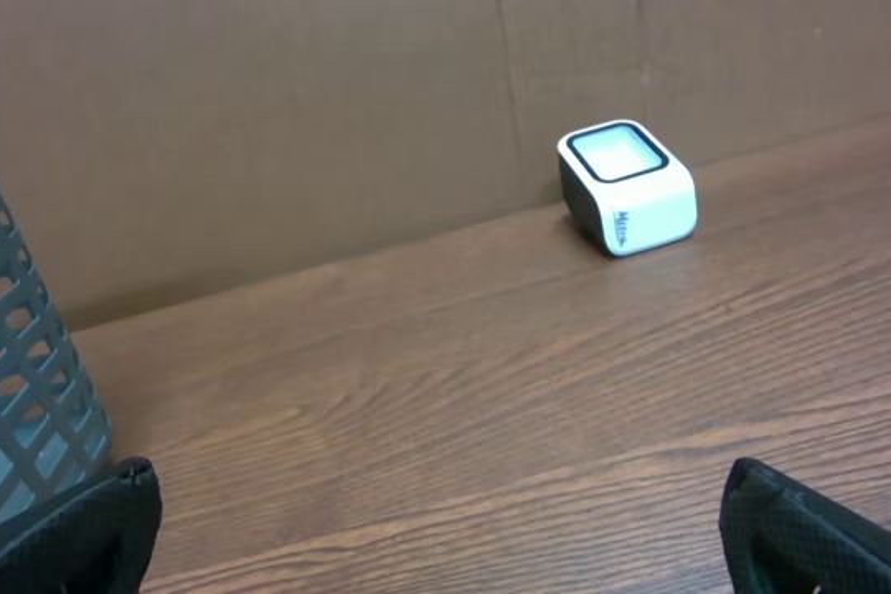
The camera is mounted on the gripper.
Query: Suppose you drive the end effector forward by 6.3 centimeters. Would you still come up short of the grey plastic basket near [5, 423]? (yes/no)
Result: yes
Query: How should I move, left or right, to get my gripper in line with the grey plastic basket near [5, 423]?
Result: left
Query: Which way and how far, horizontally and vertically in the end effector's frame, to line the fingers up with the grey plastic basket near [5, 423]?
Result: 21.5 centimeters left; 10.2 centimeters down
